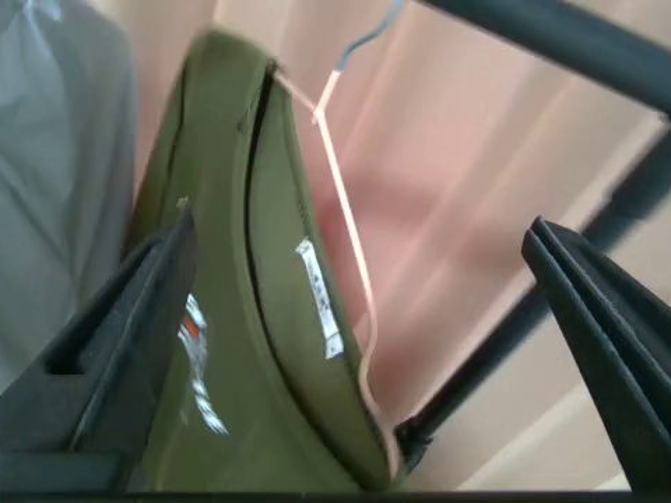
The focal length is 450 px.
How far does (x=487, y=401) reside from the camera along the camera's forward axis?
793mm

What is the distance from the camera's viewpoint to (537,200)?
556mm

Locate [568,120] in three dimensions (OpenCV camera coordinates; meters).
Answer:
(0.245, -0.138, 0.486)

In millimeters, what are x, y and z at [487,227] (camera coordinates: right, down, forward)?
(193, -31, 588)

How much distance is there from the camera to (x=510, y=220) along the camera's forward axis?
57.8 cm

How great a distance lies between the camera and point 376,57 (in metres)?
0.460

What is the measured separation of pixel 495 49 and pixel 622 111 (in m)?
0.154

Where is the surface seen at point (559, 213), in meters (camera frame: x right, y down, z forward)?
(0.274, -0.047, 0.565)

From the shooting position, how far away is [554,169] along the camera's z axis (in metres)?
0.526

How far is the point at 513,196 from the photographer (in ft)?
1.816

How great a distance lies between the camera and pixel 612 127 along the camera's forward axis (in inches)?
19.29

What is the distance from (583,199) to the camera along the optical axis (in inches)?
21.54

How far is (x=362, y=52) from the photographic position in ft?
1.518
